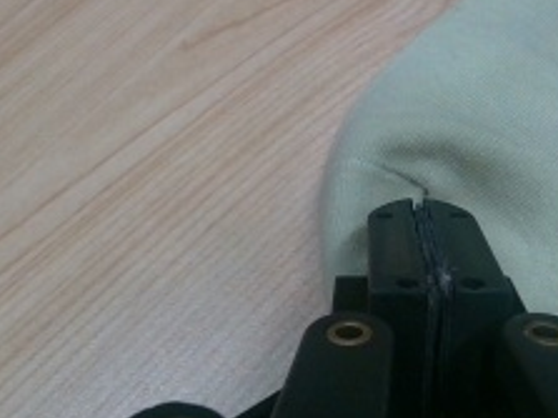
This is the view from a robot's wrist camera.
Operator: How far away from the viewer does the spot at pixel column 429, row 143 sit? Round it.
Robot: about 0.10 m
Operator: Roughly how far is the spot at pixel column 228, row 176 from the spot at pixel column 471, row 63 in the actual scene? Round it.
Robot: about 0.06 m
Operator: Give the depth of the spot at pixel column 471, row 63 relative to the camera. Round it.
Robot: about 0.12 m
